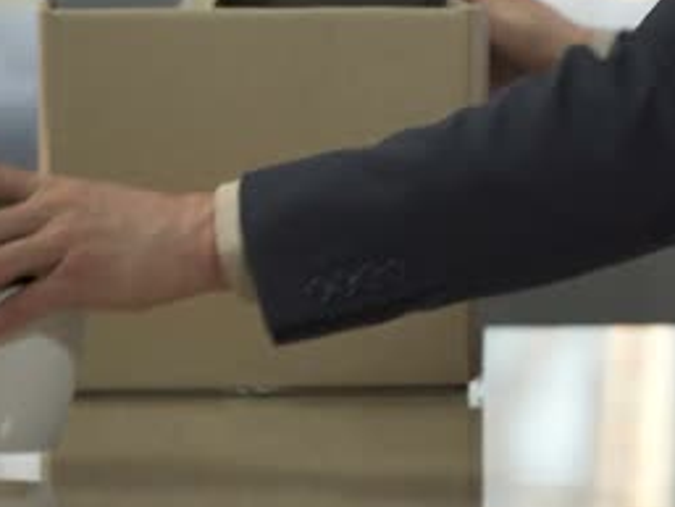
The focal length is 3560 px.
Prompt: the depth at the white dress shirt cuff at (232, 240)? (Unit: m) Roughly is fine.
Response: ~2.3 m

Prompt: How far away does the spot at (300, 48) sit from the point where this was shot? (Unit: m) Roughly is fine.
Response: ~2.7 m

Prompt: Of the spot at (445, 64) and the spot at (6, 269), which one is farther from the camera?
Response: The spot at (445, 64)

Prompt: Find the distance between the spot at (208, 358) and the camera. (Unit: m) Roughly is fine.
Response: ~2.7 m

